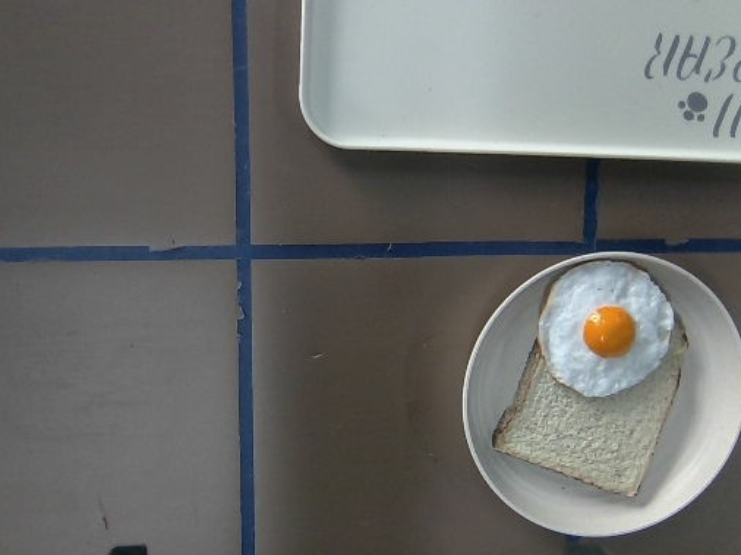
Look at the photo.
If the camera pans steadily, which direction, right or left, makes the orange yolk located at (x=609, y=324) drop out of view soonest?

left

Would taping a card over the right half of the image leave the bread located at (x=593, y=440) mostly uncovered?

no

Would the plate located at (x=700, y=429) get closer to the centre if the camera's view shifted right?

yes

